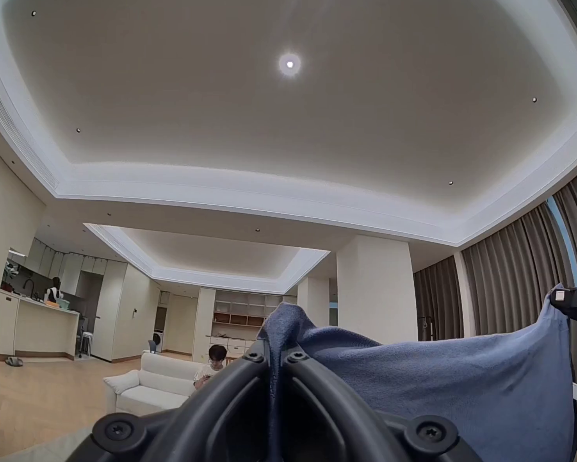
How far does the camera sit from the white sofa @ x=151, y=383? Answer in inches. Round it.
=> 74 inches
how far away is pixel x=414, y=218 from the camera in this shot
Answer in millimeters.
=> 2748 millimeters
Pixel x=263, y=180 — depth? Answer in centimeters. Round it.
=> 228 centimeters
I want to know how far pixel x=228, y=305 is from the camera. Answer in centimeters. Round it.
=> 550 centimeters
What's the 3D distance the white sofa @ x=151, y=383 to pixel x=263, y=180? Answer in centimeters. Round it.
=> 275 centimeters
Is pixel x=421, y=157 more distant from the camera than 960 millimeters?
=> Yes
